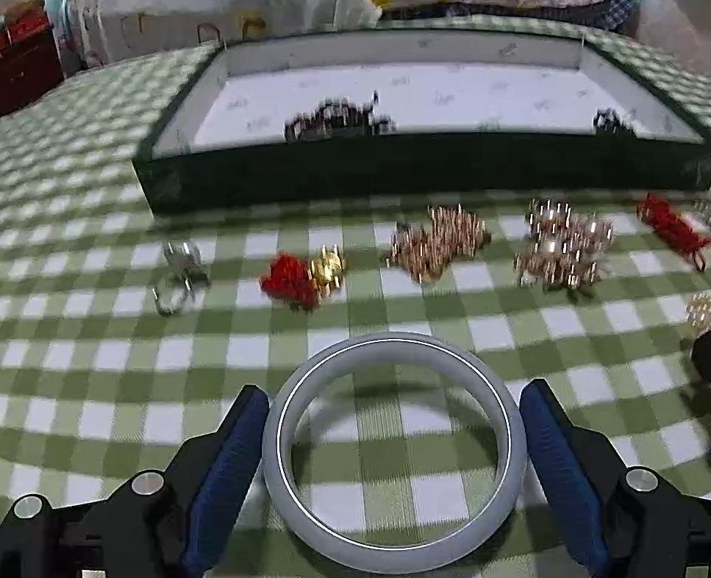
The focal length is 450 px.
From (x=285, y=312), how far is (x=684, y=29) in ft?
6.140

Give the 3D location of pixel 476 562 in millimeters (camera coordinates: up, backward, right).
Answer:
(-74, -102, 31)

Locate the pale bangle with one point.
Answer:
[395,453]

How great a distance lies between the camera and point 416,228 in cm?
19.8

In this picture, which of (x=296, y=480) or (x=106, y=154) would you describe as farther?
(x=106, y=154)

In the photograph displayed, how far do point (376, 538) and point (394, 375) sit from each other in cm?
5.5

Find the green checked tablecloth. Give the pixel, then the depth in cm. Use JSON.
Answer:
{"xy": [22, 374], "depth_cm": 15.0}

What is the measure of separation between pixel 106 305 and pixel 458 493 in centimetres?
15.8

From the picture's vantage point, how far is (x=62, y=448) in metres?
0.128

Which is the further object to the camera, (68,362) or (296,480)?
(68,362)

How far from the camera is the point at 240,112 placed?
29.7 centimetres

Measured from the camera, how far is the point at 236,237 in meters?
0.201

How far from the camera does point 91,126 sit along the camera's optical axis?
322 mm

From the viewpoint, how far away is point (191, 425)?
0.447ft

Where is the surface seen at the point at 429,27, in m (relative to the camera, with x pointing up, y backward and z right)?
(0.223, -0.336, 0.059)

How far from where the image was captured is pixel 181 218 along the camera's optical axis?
8.45 inches

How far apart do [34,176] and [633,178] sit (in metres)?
0.402

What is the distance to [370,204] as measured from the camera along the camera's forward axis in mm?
212

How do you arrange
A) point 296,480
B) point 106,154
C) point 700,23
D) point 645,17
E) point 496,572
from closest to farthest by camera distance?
point 496,572
point 296,480
point 106,154
point 700,23
point 645,17
